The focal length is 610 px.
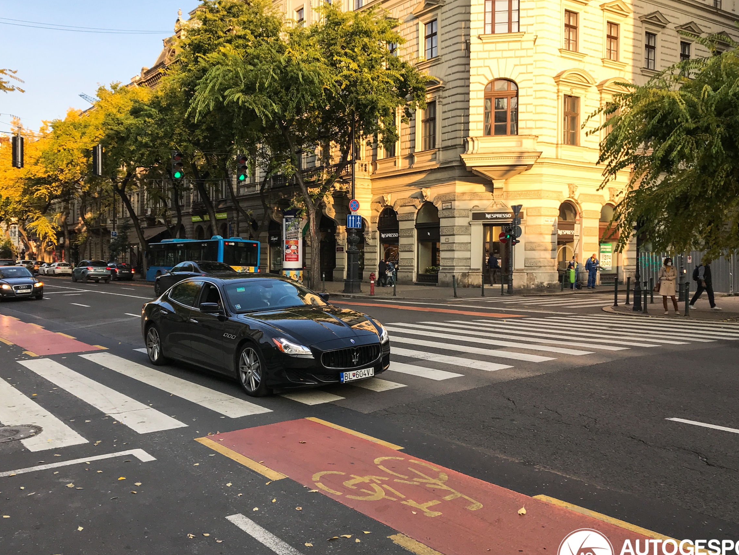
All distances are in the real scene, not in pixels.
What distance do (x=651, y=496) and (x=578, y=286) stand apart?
27953 mm

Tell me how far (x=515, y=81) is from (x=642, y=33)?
30.8ft

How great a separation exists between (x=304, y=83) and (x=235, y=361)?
63.3ft

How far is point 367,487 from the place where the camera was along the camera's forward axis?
4.49 metres

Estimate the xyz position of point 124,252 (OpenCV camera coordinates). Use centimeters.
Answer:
(-2374, -238, 5864)

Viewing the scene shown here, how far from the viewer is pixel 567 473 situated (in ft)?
16.0

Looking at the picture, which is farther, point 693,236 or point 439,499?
point 693,236

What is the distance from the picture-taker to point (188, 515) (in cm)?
402

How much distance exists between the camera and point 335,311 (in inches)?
335

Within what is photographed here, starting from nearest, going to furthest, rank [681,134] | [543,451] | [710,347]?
[543,451] < [710,347] < [681,134]

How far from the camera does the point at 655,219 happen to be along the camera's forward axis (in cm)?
1773

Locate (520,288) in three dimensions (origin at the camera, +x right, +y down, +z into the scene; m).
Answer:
(7.21, 0.50, 29.40)

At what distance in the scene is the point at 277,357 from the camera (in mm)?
7075

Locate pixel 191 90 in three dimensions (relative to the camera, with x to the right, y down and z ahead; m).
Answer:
(-8.89, -9.28, 30.23)

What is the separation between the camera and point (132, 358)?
34.0ft

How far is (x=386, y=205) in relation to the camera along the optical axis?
35.2m

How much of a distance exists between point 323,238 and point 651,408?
3472cm

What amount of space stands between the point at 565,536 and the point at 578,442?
2083mm

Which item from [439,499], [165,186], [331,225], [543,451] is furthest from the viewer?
[165,186]

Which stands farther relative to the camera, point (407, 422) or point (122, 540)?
point (407, 422)

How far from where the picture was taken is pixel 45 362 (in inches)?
392

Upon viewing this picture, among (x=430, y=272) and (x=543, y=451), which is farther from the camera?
(x=430, y=272)

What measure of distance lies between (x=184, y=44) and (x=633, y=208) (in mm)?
22777
